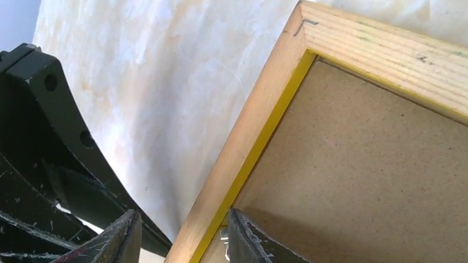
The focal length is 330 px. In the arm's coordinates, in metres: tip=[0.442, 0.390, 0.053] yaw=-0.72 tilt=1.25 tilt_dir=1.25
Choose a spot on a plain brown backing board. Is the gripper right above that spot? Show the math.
Plain brown backing board: pixel (382, 187)
Where the gripper would land: (202, 216)
Offset right in the image ≈ 0.076 m
Offset up in the image ≈ 0.006 m
Image right, in the arm's axes = (cos(yaw), sin(yaw)) = (cos(-0.72), sin(-0.72)) = (0.752, -0.659)
Image up, in the arm's axes = (-sin(yaw), cos(yaw)) = (0.659, 0.752)
Move = offset right × image right + offset up × image up = 0.076 × (0.752, -0.659) + 0.006 × (0.659, 0.752) = (0.061, -0.046) m
Goal = tip + move = (0.442, 0.390) + (0.061, -0.046) = (0.503, 0.344) m
Length of the move = √(0.061² + (-0.046)²) = 0.076 m
Lined up (within 0.02 m)? 0.076 ≥ 0.02, so no
